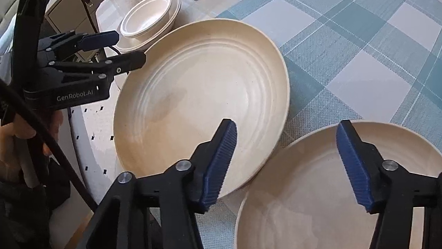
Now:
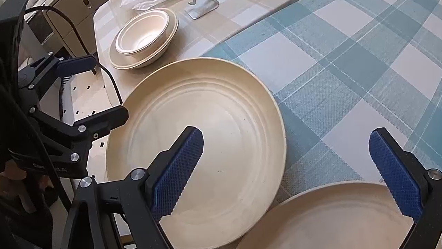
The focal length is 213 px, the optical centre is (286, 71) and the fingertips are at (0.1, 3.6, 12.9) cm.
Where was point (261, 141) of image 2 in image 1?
[265, 89]
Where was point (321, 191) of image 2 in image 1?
[326, 131]
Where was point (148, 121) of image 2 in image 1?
[159, 80]
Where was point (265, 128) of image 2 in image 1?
[270, 77]
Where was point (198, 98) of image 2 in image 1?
[205, 57]
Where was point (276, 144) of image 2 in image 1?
[280, 91]
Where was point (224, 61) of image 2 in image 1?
[229, 20]
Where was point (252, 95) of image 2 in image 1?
[257, 49]
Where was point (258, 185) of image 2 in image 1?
[262, 130]
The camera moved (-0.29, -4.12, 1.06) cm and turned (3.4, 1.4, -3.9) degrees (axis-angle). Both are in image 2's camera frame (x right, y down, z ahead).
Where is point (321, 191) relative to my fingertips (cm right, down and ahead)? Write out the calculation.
Same point in image 1: (326, 131)
Lens distortion: too large to triangulate
Estimated depth: about 16.8 cm
Right of the camera: about 3.2 cm
Down from the camera: about 10.7 cm
From the fingertips = (right, down, depth) - fingertips = (3.2, 10.7, 16.8) - (0.1, 3.6, 12.9) = (3.1, 7.1, 3.9) cm
Between the fingers? no
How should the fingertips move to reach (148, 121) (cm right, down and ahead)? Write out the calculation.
Same point in image 1: (159, 80)
Lens distortion: too large to triangulate
Estimated depth: about 22.2 cm
Right of the camera: about -17.4 cm
Down from the camera: about 6.2 cm
From the fingertips = (right, down, depth) - fingertips = (-17.4, 6.2, 22.2) - (0.1, 3.6, 12.9) = (-17.5, 2.6, 9.3) cm
Between the fingers? no
